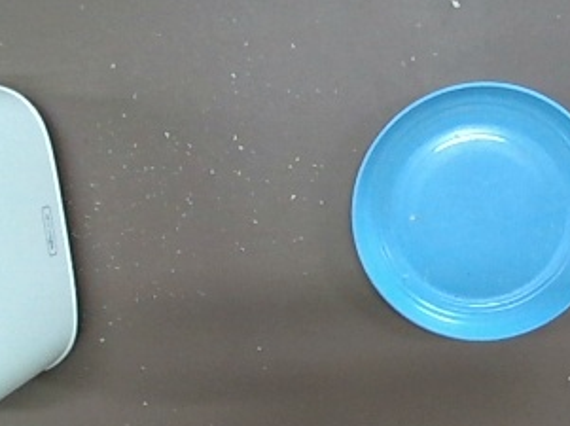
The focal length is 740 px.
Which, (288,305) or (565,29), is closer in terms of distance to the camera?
(565,29)

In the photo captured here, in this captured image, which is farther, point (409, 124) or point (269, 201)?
point (269, 201)

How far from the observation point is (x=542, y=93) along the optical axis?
21.77 inches

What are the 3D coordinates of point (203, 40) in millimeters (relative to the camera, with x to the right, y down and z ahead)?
(-62, -133, 581)

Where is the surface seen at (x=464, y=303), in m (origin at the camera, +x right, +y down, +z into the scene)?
(0.142, 0.072, 0.567)

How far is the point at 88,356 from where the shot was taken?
62.4 centimetres

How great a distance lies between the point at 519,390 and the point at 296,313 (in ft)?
0.636

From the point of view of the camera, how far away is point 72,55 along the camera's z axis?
0.595 m

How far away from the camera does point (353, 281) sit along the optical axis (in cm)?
58.9

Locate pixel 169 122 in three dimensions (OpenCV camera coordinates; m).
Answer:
(-0.089, -0.071, 0.592)

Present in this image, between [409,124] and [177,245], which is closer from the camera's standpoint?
[409,124]

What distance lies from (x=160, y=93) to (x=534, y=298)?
1.098 feet

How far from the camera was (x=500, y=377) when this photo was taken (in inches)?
22.93

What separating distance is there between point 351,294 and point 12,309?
25.0 cm

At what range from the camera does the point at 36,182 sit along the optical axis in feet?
1.837

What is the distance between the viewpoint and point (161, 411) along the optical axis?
62.2 cm

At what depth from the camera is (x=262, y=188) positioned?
589mm

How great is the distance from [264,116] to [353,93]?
0.236 feet

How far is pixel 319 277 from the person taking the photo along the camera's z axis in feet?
1.942

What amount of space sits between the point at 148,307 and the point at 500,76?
1.105ft

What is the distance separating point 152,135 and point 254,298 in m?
0.153
